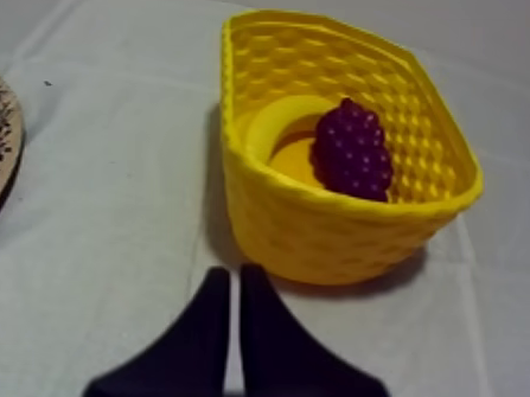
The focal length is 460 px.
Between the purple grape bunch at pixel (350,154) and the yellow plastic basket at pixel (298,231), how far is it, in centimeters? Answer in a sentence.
I get 13.2 centimetres.
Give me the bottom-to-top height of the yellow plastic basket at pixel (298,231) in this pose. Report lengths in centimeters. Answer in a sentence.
It stands 10.4 centimetres high.
